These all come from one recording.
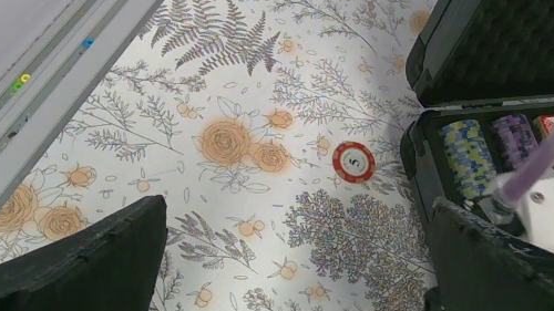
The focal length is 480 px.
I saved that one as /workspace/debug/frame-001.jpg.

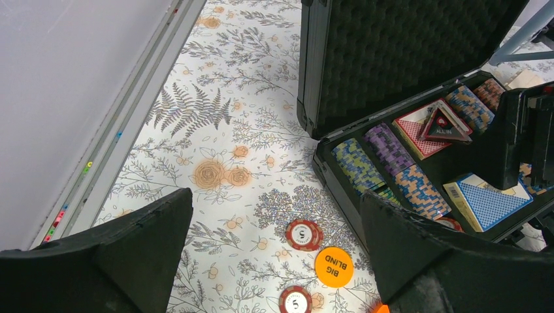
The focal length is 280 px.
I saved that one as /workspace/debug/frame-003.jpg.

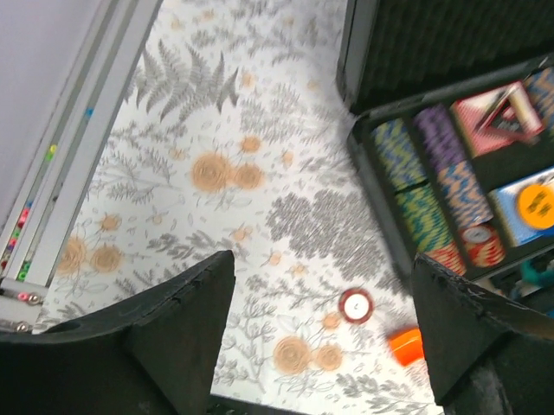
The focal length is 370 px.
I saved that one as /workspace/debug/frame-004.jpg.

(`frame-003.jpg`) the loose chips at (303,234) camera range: 36.4 centimetres
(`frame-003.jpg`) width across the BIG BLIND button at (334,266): 4.9 centimetres
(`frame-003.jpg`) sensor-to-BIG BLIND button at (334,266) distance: 35.2 centimetres
